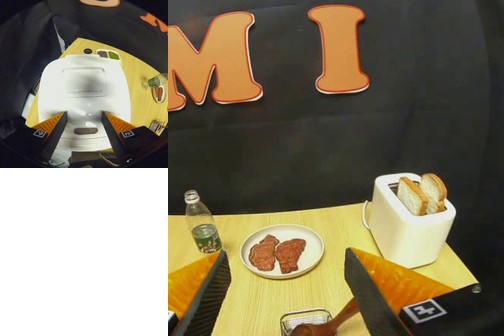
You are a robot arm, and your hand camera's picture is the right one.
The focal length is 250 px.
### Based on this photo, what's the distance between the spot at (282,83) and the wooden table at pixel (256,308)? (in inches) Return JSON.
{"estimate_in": 25.2}

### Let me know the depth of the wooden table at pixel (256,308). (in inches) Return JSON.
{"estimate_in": 14.9}

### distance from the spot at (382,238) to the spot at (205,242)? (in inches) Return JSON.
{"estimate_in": 15.1}

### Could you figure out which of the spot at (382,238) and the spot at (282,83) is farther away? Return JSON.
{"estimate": "spot at (282,83)"}

